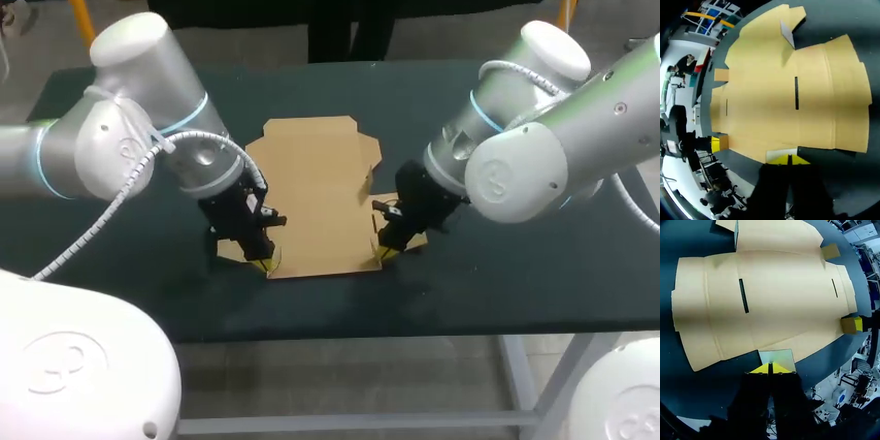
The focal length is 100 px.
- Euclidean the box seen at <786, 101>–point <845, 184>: 0.139 m
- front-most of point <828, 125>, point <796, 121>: point <828, 125>
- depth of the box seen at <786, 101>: 0.124 m
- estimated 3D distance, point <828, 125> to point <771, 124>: 0.079 m
